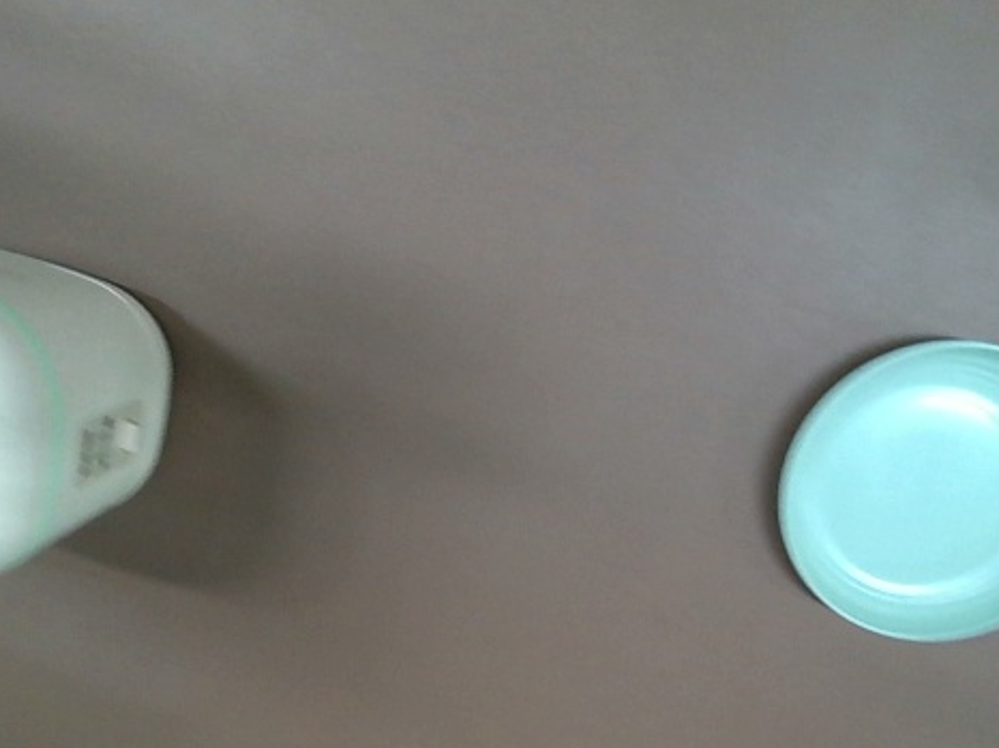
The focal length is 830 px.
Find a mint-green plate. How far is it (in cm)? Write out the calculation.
Position in the image: (946, 474)
Opposite edges: (944, 341), (944, 639)
Size in the image = 639 - 341 = 298 px
True size ≈ 19.8 cm
Depth = focal length · true size / size in the image = 830 · 19.8 / 298 = 55.1 cm
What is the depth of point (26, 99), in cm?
52.2
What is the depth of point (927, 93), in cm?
48.0
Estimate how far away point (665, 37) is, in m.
0.483
